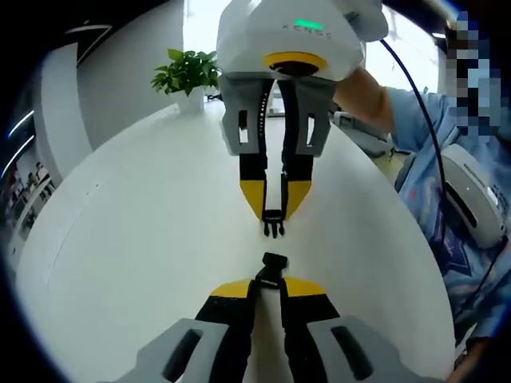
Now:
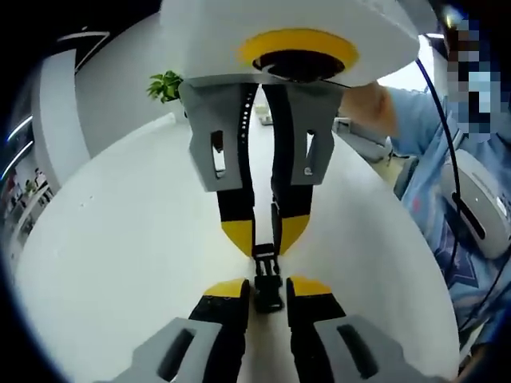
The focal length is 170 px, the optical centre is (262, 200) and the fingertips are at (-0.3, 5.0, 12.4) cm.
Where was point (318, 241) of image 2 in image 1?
[319, 212]
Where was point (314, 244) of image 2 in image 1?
[316, 215]
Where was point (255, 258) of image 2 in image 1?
[264, 220]
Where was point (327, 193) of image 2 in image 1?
[329, 174]
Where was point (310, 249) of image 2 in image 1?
[312, 218]
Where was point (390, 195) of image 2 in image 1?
[387, 181]
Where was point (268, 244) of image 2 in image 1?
[276, 210]
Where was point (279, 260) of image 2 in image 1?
[285, 224]
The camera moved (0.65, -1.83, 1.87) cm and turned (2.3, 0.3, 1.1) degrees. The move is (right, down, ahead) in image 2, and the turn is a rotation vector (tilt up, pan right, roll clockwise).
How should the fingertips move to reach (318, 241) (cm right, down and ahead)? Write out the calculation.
Same point in image 1: (319, 212)
Lens distortion: small
Without the rotation = (319, 212) rotated by (-2.3, -0.3, -1.1) degrees = (318, 218)
Parallax in y = 218 - 241 = -23 px
Pixels from centre = 218 - 200 = 18 px
Depth = (focal length * move down - pixels from centre * move ahead) / parallax = (170 * (-1.83) - 18 * 1.87) / (-23) = (-311.1 - 33.66) / (-23) = -344.76 / (-23) = 15.0 cm
Right of the camera: about 5.2 cm
Down from the camera: about 3.8 cm
Offset = (right, down, depth) - fingertips = (5.2, 3.8, 15.0) - (-0.3, 5.0, 12.4) = (5.5, -1.2, 2.6) cm
Between the fingers? no
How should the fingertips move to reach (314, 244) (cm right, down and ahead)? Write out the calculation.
Same point in image 1: (316, 215)
Lens distortion: too large to triangulate
Depth: about 14.4 cm
Right of the camera: about 4.7 cm
Down from the camera: about 4.0 cm
Offset = (right, down, depth) - fingertips = (4.7, 4.0, 14.4) - (-0.3, 5.0, 12.4) = (5.0, -1.0, 2.0) cm
Between the fingers? no
